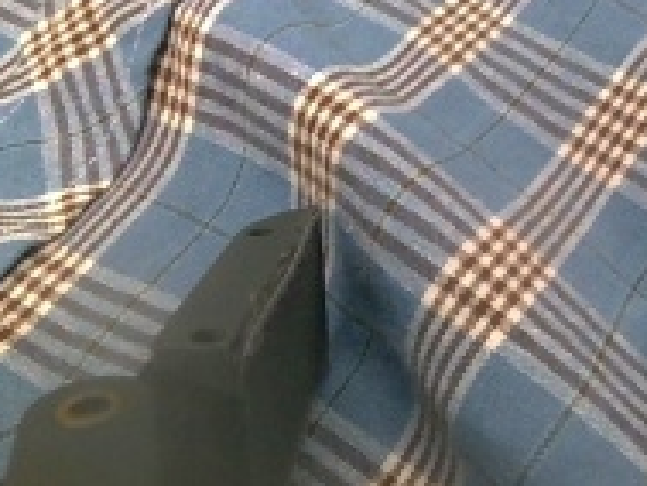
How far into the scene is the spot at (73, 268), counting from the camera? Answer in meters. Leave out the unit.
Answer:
0.103
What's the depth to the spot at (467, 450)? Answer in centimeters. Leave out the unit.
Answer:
8.3
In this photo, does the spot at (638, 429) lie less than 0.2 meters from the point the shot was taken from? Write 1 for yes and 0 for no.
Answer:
1
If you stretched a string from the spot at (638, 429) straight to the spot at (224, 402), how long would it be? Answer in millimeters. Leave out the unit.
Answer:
46
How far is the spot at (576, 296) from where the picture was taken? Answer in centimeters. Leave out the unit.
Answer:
8.7
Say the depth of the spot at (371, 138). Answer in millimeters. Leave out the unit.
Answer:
100
